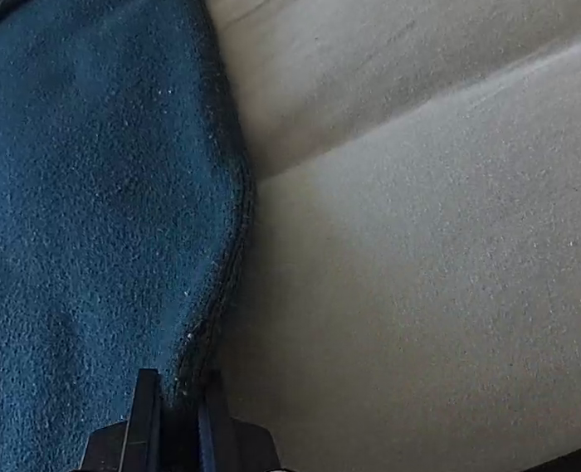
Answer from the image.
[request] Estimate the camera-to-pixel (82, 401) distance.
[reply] Somewhere near 18.5cm.
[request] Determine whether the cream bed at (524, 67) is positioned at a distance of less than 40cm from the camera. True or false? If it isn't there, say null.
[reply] True.
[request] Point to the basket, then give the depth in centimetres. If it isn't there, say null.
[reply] null
